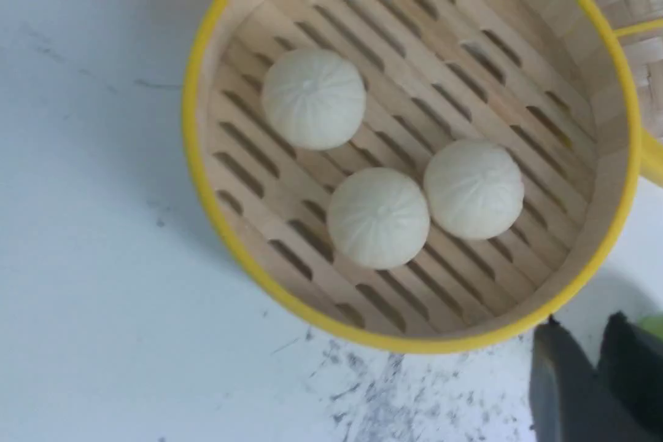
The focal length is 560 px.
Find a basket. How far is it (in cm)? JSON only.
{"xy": [498, 69], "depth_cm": 31.1}
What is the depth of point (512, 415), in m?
0.32
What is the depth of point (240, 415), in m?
0.31
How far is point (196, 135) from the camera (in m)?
0.26
